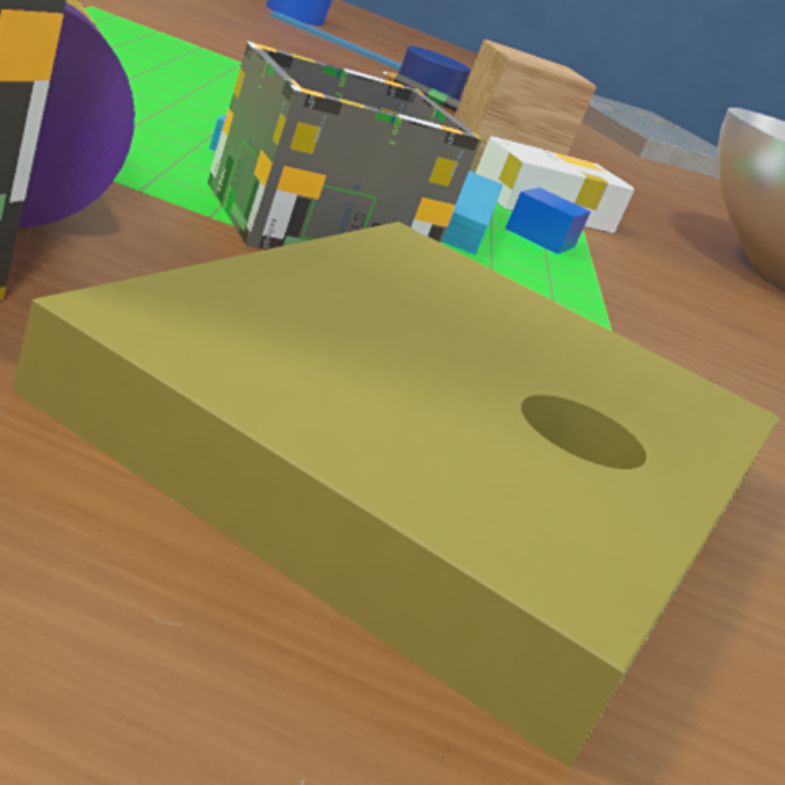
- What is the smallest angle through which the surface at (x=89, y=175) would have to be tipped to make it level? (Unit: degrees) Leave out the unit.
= 90
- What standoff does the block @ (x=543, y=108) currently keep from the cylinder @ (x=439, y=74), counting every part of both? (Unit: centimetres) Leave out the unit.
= 15.5
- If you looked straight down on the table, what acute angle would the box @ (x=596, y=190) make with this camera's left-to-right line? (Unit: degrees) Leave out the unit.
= 24
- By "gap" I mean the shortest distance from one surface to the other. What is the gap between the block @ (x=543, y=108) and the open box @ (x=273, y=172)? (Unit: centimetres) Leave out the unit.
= 15.6
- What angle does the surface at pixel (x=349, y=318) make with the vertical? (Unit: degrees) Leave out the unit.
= 90
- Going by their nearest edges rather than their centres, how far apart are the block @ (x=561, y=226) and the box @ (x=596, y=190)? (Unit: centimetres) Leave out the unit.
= 1.5
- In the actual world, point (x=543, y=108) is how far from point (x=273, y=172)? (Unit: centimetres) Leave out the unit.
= 26.7
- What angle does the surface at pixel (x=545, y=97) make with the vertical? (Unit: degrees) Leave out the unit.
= 0
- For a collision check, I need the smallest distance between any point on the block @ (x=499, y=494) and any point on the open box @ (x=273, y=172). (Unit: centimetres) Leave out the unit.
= 1.0
